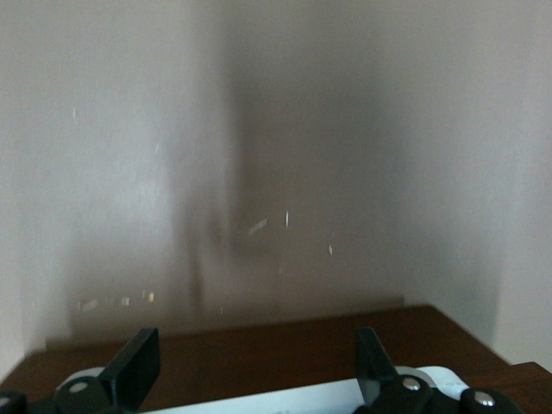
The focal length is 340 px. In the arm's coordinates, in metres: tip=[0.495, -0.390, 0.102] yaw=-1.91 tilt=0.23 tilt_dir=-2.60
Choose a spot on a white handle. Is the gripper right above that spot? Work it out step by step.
White handle: pixel (285, 399)
Going straight down, the gripper lands at: (241, 257)
Error right in the image ≈ 0.014 m
Error up in the image ≈ -0.040 m
Image right, in the arm's axes = (cos(yaw), sin(yaw)) = (cos(-1.91), sin(-1.91)) = (-0.333, -0.943)
Image up, in the arm's axes = (-sin(yaw), cos(yaw)) = (0.943, -0.333)
Move = error right × image right + error up × image up = 0.014 × (-0.333, -0.943) + (-0.040) × (0.943, -0.333) = (-0.042, 0.000) m
Goal = tip + move = (0.495, -0.390) + (-0.042, 0.000) = (0.453, -0.390) m
Length of the move = √((-0.042)² + 0.000²) = 0.042 m
Lined up (within 0.02 m)? 0.042 ≥ 0.02, so no
